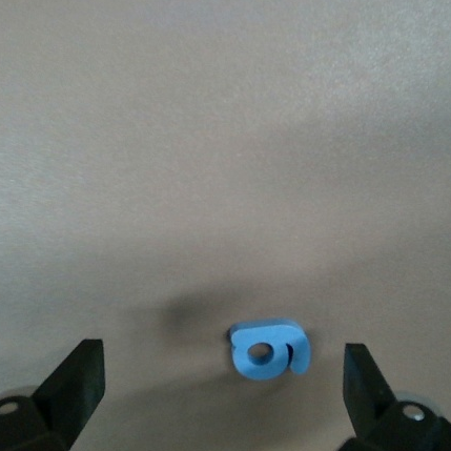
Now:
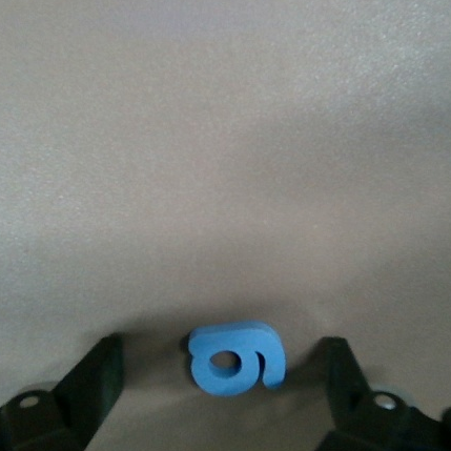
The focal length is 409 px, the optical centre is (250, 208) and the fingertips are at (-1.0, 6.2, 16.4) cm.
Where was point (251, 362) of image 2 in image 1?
[282, 352]
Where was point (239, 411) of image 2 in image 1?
[269, 392]
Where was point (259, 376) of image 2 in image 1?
[288, 364]
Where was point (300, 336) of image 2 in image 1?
[318, 324]
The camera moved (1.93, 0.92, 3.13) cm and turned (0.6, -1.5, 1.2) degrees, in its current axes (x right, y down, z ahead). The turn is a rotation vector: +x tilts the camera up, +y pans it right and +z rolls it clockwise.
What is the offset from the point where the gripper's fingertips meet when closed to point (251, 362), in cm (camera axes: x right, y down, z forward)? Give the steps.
Match in image 1: (282, 352)
Lens distortion: small
Without the rotation = (282, 352) rotated by (-0.6, 1.5, -1.2) degrees = (296, 356)
Shift in x = 296 − 251 = 45 px
Pixels from centre = 296 − 250 = 46 px
Depth = (focal length × move right − pixels from centre × move ahead) / shift = (409 × 1.93 − 46 × 3.13) / 45 = (789.37 − 143.98) / 45 = 645.39 / 45 = 14.3 cm
Right of the camera = (x − centre x) × depth / focal length = (251 − 250) × 14.3 / 409 = 0.0 cm
Down from the camera = (y − centre y) × depth / focal length = (362 − 208) × 14.3 / 409 = 5.4 cm
Offset = (right, down, depth) − fingertips = (0.0, 5.4, 14.3) − (-1.0, 6.2, 16.4) = (1.0, -0.8, -2.1) cm
Is that point where the fingertips would close? yes
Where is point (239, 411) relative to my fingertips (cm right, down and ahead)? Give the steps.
Match in image 1: (269, 392)
Lens distortion: small
Without the rotation = (269, 392) rotated by (-0.6, 1.5, -1.2) degrees = (284, 397)
Shift in x = 284 − 239 = 45 px
Pixels from centre = 284 − 250 = 34 px
Depth = (focal length × move right − pixels from centre × move ahead) / shift = (409 × 1.93 − 34 × 3.13) / 45 = (789.37 − 106.42) / 45 = 682.95 / 45 = 15.2 cm
Right of the camera = (x − centre x) × depth / focal length = (239 − 250) × 15.2 / 409 = -0.4 cm
Down from the camera = (y − centre y) × depth / focal length = (411 − 208) × 15.2 / 409 = 7.5 cm
Offset = (right, down, depth) − fingertips = (-0.4, 7.5, 15.2) − (-1.0, 6.2, 16.4) = (0.6, 1.3, -1.2) cm
Is that point where the fingertips would close? maybe
